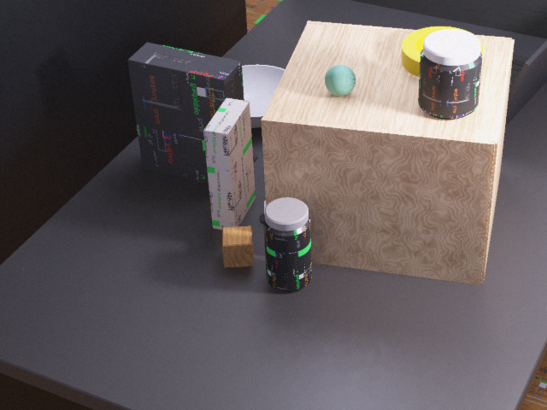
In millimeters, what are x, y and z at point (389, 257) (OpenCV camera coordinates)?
(165, 75, 1563)

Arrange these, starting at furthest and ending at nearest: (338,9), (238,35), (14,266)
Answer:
(238,35) → (338,9) → (14,266)

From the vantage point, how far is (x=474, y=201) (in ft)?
4.812

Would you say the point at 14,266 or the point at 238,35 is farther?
the point at 238,35

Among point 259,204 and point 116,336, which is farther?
point 259,204

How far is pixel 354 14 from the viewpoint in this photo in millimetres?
2204

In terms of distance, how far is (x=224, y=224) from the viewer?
1665 mm

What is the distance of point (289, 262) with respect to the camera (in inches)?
59.72

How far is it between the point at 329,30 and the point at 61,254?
0.526 meters

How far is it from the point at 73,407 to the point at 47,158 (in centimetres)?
56.7

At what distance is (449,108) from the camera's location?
143.9 centimetres

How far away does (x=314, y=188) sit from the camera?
1521 millimetres

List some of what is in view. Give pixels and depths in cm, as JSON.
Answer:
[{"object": "cube", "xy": [238, 247], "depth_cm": 158.0}, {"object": "ball", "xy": [340, 79], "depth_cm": 148.4}]

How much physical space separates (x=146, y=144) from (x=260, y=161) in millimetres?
189

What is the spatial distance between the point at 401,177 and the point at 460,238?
126 mm

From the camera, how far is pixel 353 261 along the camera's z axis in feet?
5.199

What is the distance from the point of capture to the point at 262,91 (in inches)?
77.29

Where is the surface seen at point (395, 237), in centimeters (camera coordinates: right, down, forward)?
(17.1, 4.5, 153.8)
